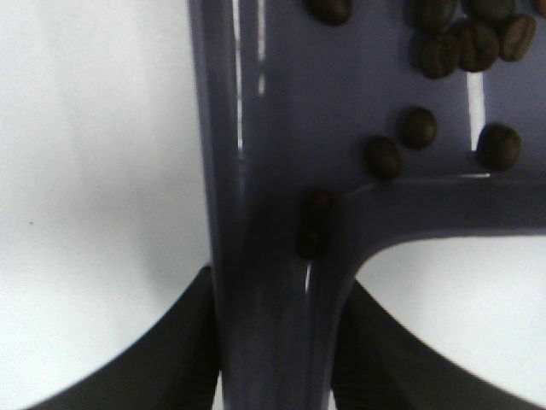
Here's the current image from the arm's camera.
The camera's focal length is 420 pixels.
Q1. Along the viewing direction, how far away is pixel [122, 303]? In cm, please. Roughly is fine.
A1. The camera is 15 cm from pixel [122, 303].

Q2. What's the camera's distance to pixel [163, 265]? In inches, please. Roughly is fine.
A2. The camera is 6 in from pixel [163, 265].

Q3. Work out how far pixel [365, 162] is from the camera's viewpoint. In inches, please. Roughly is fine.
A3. 5 in or so.

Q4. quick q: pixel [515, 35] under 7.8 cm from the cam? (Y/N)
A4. N

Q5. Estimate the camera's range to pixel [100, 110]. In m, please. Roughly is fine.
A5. Roughly 0.12 m.

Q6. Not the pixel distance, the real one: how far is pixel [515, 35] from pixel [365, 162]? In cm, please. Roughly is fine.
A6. Roughly 5 cm in a straight line.

